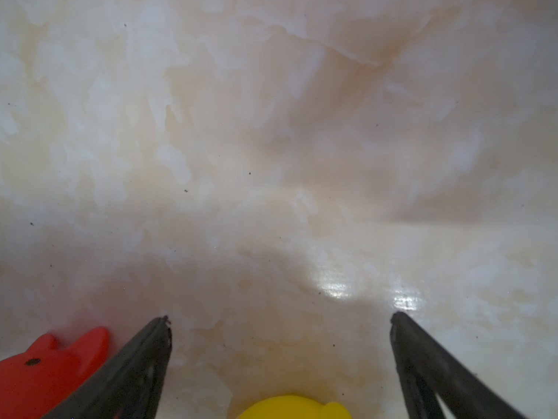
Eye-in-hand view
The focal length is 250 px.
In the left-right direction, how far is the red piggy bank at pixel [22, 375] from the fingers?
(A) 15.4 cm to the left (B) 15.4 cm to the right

(A) 15.4 cm to the left

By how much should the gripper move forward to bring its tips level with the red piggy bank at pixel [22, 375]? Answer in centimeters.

2.3 cm

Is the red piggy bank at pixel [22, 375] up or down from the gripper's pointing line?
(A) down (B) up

(A) down

